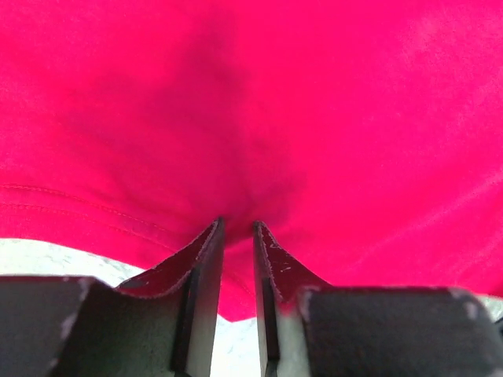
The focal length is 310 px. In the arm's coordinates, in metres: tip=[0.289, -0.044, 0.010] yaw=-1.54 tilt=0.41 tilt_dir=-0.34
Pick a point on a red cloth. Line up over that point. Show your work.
Red cloth: at (339, 123)
Spot straight below the gripper: (237, 225)
Gap right in the image ~ 0.046 m
Gap up in the image ~ 0.049 m
Image right, in the arm's axes = (cos(yaw), sin(yaw)) = (cos(-1.54), sin(-1.54)) = (0.031, -1.000)
Image up, in the arm's axes = (-sin(yaw), cos(yaw)) = (1.000, 0.031)
Move = gap right * image right + gap up * image up = 0.046 * (0.031, -1.000) + 0.049 * (1.000, 0.031) = (0.050, -0.044) m
New position = tip + move = (0.289, -0.044) + (0.050, -0.044) = (0.339, -0.088) m
Length of the move = sqrt(0.050**2 + (-0.044)**2) = 0.067 m
Lined up to begin with (within 0.02 m)? 0.067 >= 0.02, so no
